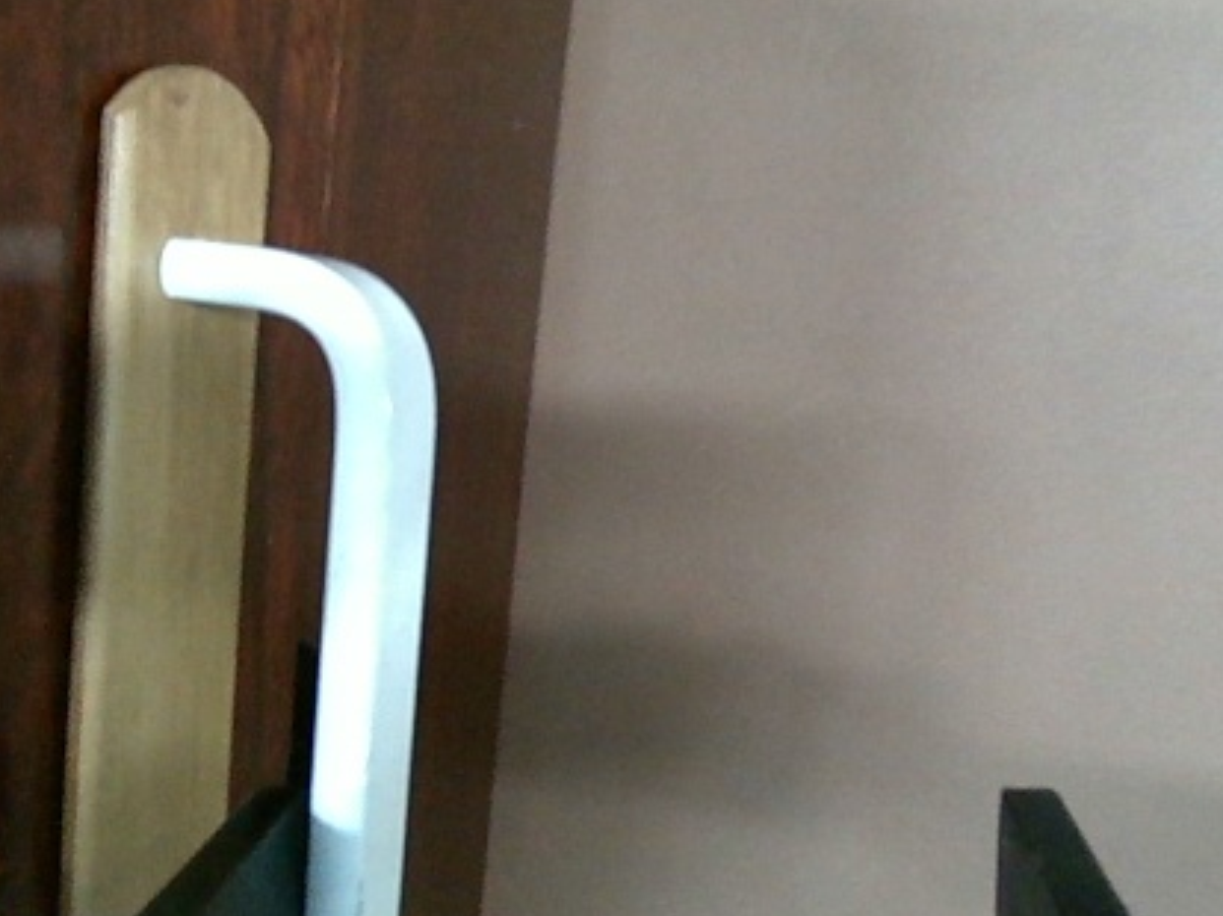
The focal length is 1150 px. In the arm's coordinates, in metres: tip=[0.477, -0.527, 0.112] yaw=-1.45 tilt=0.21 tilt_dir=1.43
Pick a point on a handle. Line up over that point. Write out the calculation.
Handle: pixel (364, 329)
Spot straight below the gripper: (790, 649)
Offset right in the picture ≈ -0.026 m
Offset up in the picture ≈ 0.074 m
Picture right, in the arm's axes = (cos(yaw), sin(yaw)) = (cos(-1.45), sin(-1.45)) = (0.121, -0.993)
Picture up, in the arm's axes = (-sin(yaw), cos(yaw)) = (0.993, 0.121)
Move = offset right · picture right + offset up · picture up = -0.026 · (0.121, -0.993) + 0.074 · (0.993, 0.121) = (0.070, 0.035) m
Target = tip + move = (0.477, -0.527) + (0.070, 0.035) = (0.547, -0.492) m
Length of the move = √(0.070² + 0.035²) = 0.078 m
Lined up to begin with (within 0.02 m)? 0.078 ≥ 0.02, so no
